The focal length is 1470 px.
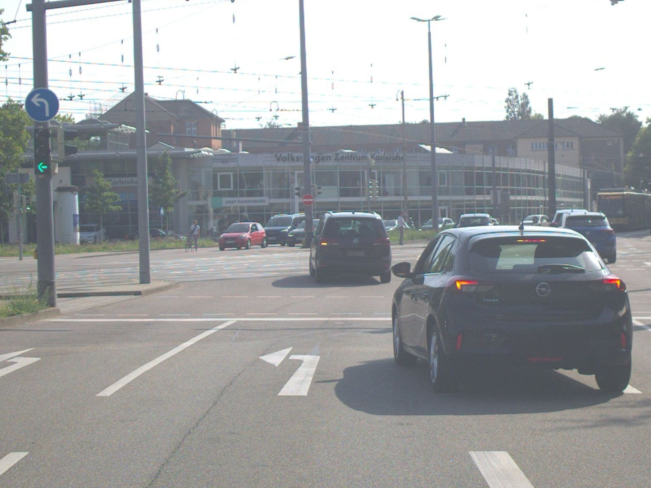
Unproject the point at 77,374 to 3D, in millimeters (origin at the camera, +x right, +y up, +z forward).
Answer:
(-2417, -1266, 14304)

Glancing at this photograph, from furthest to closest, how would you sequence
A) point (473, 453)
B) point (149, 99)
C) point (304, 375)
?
point (149, 99), point (304, 375), point (473, 453)

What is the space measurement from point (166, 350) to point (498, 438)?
7.35 m

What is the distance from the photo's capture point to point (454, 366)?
12.3 meters

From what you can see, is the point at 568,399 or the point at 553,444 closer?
the point at 553,444

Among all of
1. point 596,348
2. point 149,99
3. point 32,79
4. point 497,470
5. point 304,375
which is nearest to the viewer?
point 497,470

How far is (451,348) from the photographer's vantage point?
1227 cm

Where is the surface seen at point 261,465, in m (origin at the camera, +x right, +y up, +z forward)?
(-0.39, -1.35, 9.02)

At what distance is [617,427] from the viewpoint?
10.9 m

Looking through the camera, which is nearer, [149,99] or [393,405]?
[393,405]

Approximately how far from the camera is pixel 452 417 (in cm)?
1127

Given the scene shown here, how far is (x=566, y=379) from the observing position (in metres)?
11.5

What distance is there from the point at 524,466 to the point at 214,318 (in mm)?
14044

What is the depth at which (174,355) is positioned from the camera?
53.3ft

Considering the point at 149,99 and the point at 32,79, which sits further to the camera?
the point at 149,99

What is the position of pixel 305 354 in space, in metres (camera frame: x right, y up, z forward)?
(-0.22, -1.24, 16.51)

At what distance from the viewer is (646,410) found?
462 inches

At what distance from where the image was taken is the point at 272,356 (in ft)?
53.2

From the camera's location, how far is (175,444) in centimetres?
993

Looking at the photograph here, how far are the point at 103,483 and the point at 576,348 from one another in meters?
4.48

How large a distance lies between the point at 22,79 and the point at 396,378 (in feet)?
44.4

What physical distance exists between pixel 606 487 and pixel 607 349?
10.2 ft

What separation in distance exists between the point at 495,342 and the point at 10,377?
503 centimetres
